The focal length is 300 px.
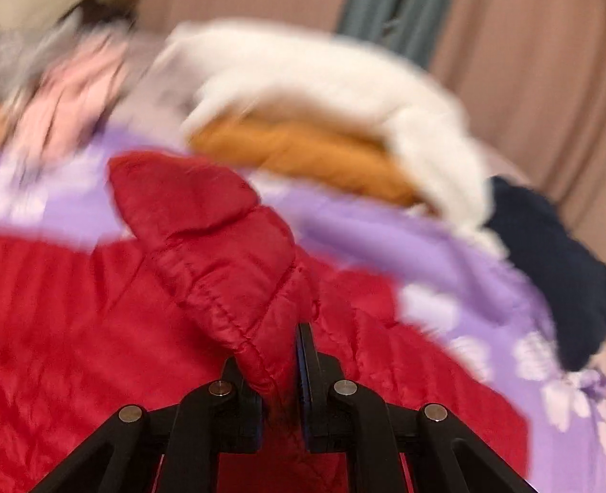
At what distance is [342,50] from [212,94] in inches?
8.68

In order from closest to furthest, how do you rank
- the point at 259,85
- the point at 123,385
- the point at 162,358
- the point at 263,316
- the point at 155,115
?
the point at 263,316 → the point at 123,385 → the point at 162,358 → the point at 259,85 → the point at 155,115

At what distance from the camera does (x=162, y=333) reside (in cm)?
18.2

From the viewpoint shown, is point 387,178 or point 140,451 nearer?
point 140,451

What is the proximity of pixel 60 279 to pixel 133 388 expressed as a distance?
116 millimetres

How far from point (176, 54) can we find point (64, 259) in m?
0.38

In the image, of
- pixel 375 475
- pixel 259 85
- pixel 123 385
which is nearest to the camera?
pixel 375 475

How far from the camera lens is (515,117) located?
0.85 metres

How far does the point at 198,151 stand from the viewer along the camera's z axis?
377 millimetres

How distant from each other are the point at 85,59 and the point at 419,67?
103.7 cm

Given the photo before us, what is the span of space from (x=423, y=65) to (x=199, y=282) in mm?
1137

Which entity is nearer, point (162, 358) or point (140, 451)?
point (140, 451)

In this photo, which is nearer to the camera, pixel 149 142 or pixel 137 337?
pixel 137 337

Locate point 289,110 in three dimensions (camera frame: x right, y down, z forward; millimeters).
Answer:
(-17, -191, 380)

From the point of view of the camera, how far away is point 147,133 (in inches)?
16.08

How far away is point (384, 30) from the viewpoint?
0.82 meters

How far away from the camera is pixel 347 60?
37.9 cm

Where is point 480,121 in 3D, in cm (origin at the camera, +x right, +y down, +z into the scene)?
(70.7, -48.9, 91.9)

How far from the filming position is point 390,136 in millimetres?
390

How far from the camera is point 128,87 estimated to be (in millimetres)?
461

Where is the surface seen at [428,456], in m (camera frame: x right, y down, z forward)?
(0.033, 0.052, 0.055)

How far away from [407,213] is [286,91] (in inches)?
9.17

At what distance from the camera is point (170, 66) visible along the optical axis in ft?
1.32
